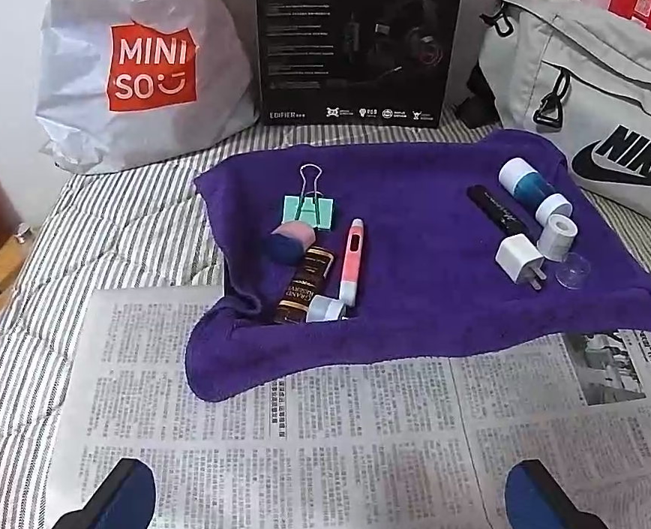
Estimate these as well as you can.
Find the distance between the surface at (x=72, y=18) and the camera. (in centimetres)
34.6 centimetres or so.
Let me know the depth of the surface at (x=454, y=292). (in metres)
Its depth is about 0.344 metres.
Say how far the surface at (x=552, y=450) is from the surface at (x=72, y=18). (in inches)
I'd say 21.1 inches.
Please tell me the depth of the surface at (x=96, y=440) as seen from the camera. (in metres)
Maybe 0.256 metres.
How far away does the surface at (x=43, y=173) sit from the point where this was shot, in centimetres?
About 63.5 centimetres from the camera.
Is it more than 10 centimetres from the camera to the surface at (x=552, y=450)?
Yes.
